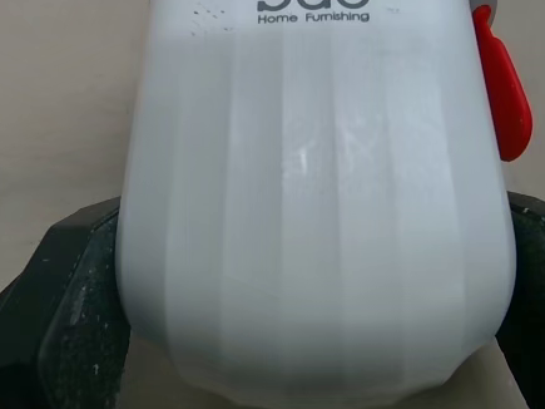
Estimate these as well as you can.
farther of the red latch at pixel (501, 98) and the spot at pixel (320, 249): The red latch at pixel (501, 98)
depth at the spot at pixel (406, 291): 6 cm
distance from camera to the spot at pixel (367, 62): 8 cm
